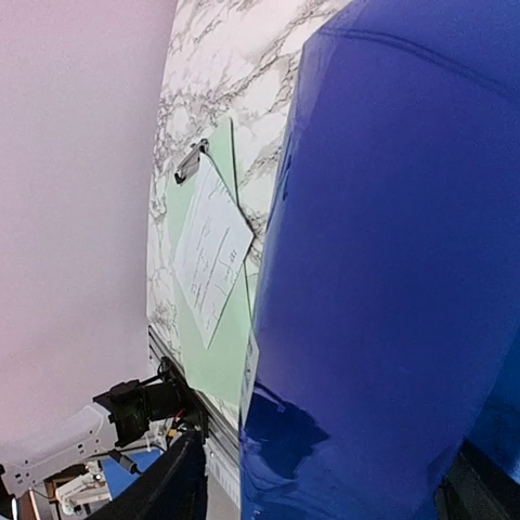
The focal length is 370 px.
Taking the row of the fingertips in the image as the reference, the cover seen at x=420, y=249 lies above it.
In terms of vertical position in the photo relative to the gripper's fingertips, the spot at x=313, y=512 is further down.
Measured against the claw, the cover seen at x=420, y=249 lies right.
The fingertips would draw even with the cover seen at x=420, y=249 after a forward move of 5 in.
